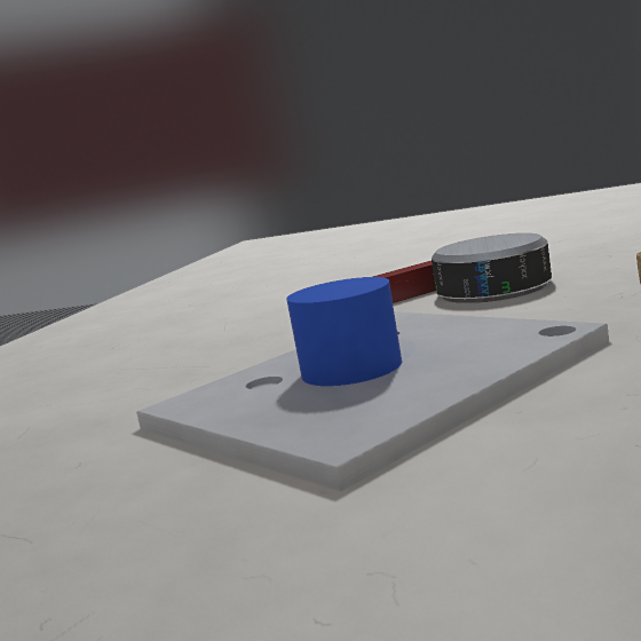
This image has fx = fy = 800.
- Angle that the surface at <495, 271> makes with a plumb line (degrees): 0°
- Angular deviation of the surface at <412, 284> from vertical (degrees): 0°
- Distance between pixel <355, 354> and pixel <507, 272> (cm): 19.9 centimetres
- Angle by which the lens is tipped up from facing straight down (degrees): 78°
